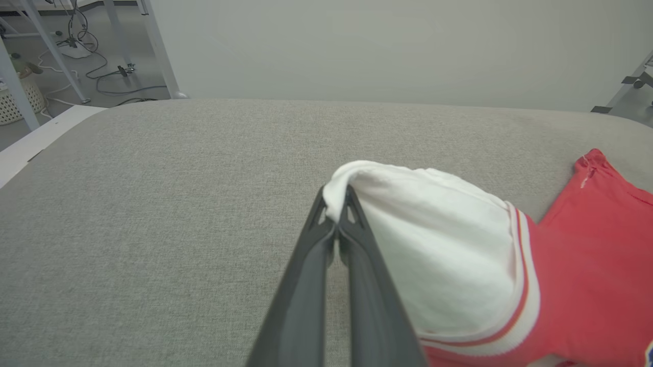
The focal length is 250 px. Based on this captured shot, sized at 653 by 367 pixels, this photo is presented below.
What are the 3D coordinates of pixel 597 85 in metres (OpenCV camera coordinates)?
(0.718, -0.236, 0.618)

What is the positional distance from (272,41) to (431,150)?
441 mm

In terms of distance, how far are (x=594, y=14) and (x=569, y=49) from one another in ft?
0.261

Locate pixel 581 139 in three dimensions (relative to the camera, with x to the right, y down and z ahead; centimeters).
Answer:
(40.1, -5.5, 37.3)

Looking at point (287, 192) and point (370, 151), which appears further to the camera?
point (370, 151)

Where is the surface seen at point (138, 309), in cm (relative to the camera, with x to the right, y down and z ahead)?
(-13.2, 9.4, 16.9)

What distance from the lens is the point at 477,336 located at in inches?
4.48

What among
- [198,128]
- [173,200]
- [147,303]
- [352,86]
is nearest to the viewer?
[147,303]

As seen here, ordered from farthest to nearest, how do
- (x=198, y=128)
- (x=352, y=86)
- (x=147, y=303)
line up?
1. (x=352, y=86)
2. (x=198, y=128)
3. (x=147, y=303)

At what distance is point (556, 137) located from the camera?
371 millimetres

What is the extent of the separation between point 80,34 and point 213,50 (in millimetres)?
1821

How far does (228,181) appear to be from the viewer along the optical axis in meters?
0.255

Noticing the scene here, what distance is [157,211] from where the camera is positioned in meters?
0.227

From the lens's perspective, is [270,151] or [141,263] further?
[270,151]

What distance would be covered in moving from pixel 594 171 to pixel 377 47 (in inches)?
17.64

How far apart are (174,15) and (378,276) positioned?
0.671m

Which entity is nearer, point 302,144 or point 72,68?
point 302,144

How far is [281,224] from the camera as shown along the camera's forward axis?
0.729ft

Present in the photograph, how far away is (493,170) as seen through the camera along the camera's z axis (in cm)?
29.3

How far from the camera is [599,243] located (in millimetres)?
222

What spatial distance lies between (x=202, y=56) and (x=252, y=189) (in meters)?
0.491

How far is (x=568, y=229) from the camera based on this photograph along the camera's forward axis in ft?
0.766

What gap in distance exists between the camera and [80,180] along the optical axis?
253 mm
